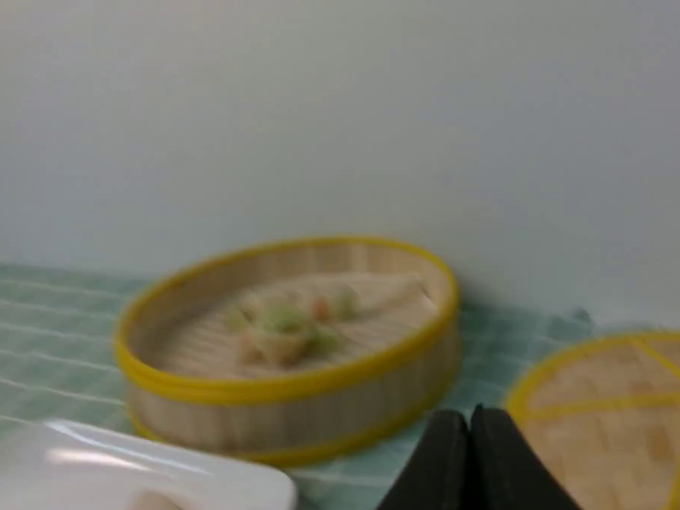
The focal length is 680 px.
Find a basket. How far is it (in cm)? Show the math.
Pixel: (288, 410)
Edges: (126, 385), (458, 318)
Size in pixels = √((458 - 126)² + (385 - 318)²) = 339 px
Actual size ≈ 23.7 cm
Depth = focal length × actual size / size in pixels = 680 × 23.7 / 339 = 47.5 cm
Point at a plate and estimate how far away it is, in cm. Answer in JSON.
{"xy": [101, 483], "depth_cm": 42.6}
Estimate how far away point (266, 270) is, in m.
0.631
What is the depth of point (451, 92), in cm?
56.0
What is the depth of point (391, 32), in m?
0.550
